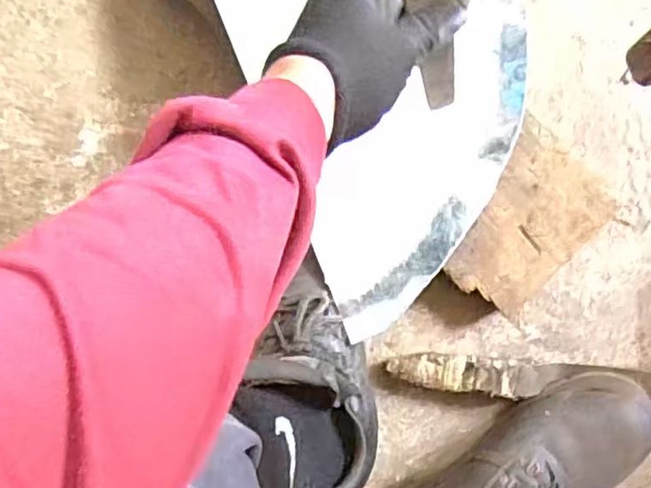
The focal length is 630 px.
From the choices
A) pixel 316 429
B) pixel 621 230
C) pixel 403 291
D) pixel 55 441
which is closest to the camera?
pixel 55 441

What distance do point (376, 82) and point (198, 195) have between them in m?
0.133

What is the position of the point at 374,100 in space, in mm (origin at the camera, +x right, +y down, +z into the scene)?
(28, -80, 355)

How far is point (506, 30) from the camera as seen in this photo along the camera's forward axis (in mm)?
535

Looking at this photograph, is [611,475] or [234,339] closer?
[234,339]

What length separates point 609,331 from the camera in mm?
583

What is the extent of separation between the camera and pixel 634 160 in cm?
58.0

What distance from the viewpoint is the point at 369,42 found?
1.157 feet

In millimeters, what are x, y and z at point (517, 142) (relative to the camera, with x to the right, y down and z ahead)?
(172, -91, 553)

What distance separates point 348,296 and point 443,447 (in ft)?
0.647

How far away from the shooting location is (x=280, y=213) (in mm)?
305

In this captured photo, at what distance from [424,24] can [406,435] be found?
1.266 ft

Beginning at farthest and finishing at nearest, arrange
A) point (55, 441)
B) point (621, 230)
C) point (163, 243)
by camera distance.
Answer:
point (621, 230)
point (163, 243)
point (55, 441)

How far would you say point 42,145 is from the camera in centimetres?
63.4

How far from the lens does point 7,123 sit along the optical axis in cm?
64.7

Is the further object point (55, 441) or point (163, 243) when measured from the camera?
point (163, 243)

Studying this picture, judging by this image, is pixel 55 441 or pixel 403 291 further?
pixel 403 291

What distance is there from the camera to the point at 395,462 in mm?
609

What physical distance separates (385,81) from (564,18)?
32.3 centimetres

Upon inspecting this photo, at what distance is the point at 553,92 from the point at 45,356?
519mm

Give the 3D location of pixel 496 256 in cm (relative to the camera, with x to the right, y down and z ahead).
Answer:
(15.5, 1.1, 56.0)

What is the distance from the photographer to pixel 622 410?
0.519m

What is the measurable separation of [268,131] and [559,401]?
38.8cm
